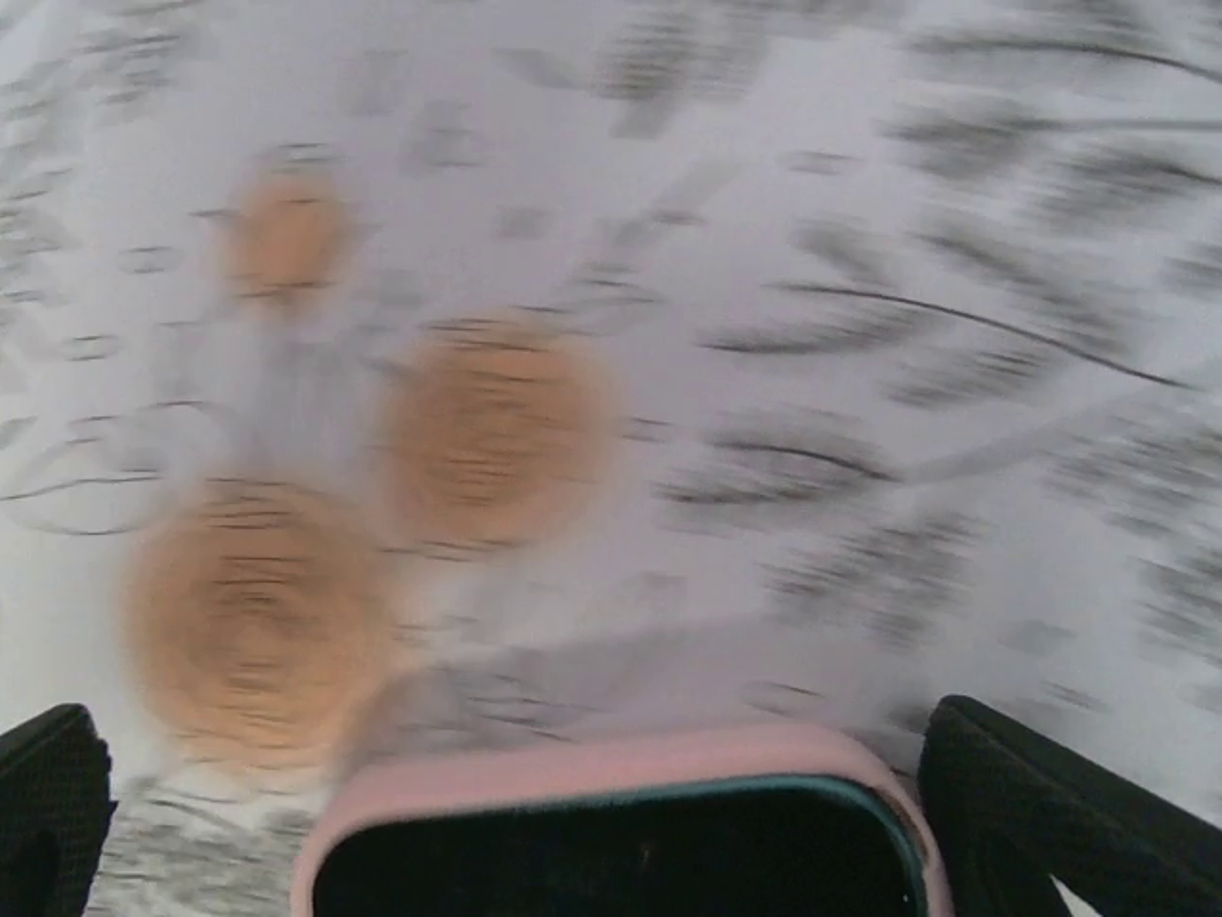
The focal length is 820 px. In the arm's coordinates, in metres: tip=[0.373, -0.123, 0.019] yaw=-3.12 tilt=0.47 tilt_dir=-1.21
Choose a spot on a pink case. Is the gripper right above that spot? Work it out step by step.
Pink case: at (474, 782)
Where the gripper would land: (535, 728)
Offset right in the image ≈ -0.008 m
Offset up in the image ≈ -0.006 m
Image right, in the arm's axes = (cos(yaw), sin(yaw)) = (cos(-3.12), sin(-3.12)) = (-1.000, -0.022)
Image up, in the arm's axes = (-sin(yaw), cos(yaw)) = (0.022, -1.000)
Move = offset right * image right + offset up * image up = -0.008 * (-1.000, -0.022) + (-0.006) * (0.022, -1.000) = (0.008, 0.006) m
New position = tip + move = (0.373, -0.123) + (0.008, 0.006) = (0.381, -0.117) m
Distance to move = sqrt(0.008^2 + 0.006^2) = 0.010 m
Lined up (within 0.02 m)? 0.010 < 0.02, so yes
